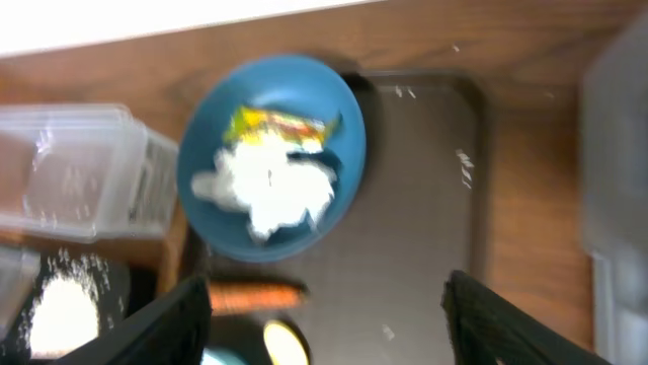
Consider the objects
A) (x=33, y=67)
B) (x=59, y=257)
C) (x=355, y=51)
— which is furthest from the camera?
(x=33, y=67)

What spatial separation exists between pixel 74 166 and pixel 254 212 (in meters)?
0.329

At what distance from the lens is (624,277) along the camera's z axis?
0.209 metres

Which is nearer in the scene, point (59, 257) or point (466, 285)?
point (466, 285)

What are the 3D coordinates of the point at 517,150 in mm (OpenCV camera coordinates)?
(174, -27, 288)

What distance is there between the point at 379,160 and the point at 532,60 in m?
0.168

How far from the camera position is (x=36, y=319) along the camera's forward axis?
1.384 ft

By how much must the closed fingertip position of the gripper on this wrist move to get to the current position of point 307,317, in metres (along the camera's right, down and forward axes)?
(-0.013, 0.095, 0.216)

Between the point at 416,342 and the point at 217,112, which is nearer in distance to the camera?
the point at 416,342

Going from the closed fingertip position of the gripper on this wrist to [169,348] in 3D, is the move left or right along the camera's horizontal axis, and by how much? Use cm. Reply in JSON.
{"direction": "left", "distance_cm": 3.4}

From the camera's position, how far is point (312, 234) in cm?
29.0

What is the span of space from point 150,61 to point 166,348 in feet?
1.659

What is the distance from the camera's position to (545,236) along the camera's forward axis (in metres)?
0.266

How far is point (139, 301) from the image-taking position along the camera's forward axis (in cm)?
36.1

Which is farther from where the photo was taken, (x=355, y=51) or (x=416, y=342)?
(x=355, y=51)

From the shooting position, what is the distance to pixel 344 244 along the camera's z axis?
315mm

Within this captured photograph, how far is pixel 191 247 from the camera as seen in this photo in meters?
0.371

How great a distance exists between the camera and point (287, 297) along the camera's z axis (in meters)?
0.309

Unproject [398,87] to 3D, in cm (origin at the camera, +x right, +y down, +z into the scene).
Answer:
(8.0, -9.5, 33.6)

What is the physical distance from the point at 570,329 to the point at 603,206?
0.314ft

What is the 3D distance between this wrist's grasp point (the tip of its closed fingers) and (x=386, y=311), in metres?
0.218

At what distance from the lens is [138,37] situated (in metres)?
0.499

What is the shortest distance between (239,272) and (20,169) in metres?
0.417

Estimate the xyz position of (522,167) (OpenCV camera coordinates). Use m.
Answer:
(0.176, -0.011, 0.284)

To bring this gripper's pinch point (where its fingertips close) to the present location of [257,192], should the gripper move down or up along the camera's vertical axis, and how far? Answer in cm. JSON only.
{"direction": "up", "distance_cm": 2.4}

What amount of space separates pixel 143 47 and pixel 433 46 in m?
0.417

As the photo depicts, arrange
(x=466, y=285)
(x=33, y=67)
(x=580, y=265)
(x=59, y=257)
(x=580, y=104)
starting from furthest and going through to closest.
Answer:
(x=33, y=67) > (x=59, y=257) > (x=580, y=104) > (x=580, y=265) > (x=466, y=285)
